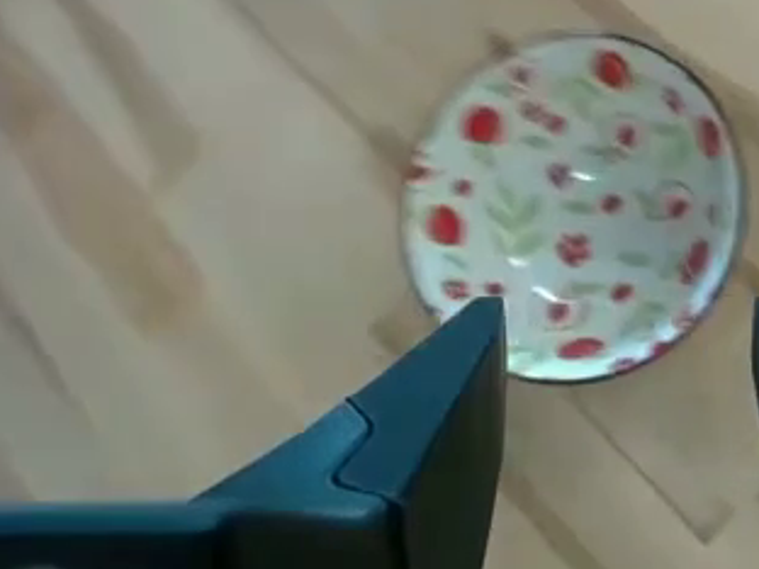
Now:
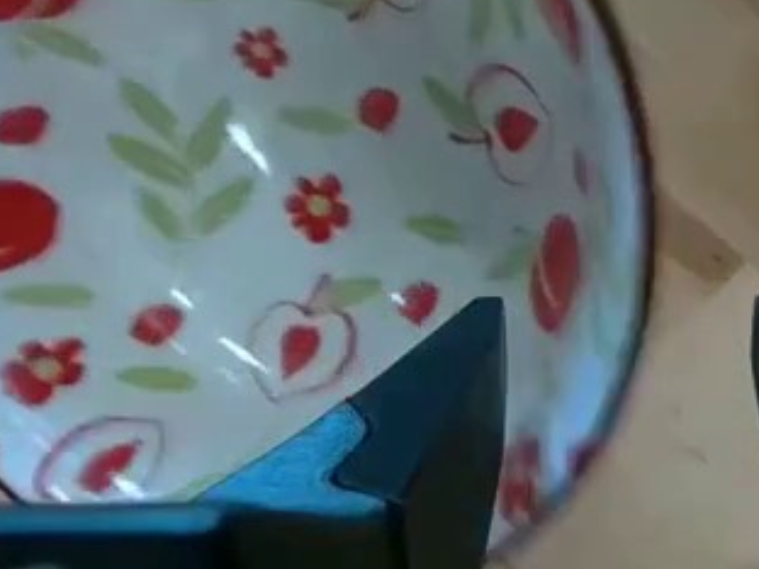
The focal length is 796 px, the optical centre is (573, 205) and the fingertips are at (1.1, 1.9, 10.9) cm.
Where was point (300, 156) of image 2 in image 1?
[567, 225]
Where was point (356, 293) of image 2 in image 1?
[588, 289]
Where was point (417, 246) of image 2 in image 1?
[622, 267]
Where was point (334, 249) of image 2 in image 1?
[578, 269]
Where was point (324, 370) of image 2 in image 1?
[570, 322]
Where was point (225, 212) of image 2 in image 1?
[527, 247]
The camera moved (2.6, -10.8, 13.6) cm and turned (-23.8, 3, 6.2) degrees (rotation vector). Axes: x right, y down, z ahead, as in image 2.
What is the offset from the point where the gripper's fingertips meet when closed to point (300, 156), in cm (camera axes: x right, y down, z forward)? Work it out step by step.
Same point in image 1: (567, 225)
Lens distortion: small
With the camera's turn undone = (567, 225) rotated by (23.8, -3, -6.2) degrees = (506, -119)
Parallax in y = -119 − 156 = -275 px
Pixels from centre = -119 − 205 = -324 px
Depth = (focal length × move down − pixels from centre × move ahead) / parallax = (796 × (-10.8) − (-324) × 13.6) / (-275) = (-8596.8 − (-4406.4)) / (-275) = -4190.4 / (-275) = 15.2 cm
Right of the camera = (x − centre x) × depth / focal length = (300 − 573) × 15.2 / 796 = -5.2 cm
Down from the camera = (y − centre y) × depth / focal length = (156 − 205) × 15.2 / 796 = -0.9 cm
Offset = (right, down, depth) − fingertips = (-5.2, -0.9, 15.2) − (1.1, 1.9, 10.9) = (-6.3, -2.8, 4.3) cm
Would closing now pinch that exact spot? no
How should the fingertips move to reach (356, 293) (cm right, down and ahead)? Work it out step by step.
Same point in image 1: (588, 289)
Lens distortion: small
With the camera's turn undone = (588, 289) rotated by (23.8, -3, -6.2) degrees = (536, -50)
Parallax in y = -50 − 293 = -343 px
Pixels from centre = -50 − 205 = -255 px
Depth = (focal length × move down − pixels from centre × move ahead) / parallax = (796 × (-10.8) − (-255) × 13.6) / (-343) = (-8596.8 − (-3468)) / (-343) = -5128.8 / (-343) = 15.0 cm
Right of the camera = (x − centre x) × depth / focal length = (356 − 573) × 15.0 / 796 = -4.1 cm
Down from the camera = (y − centre y) × depth / focal length = (293 − 205) × 15.0 / 796 = 1.7 cm
Offset = (right, down, depth) − fingertips = (-4.1, 1.7, 15.0) − (1.1, 1.9, 10.9) = (-5.2, -0.2, 4.1) cm
Would closing now pinch that exact spot? no
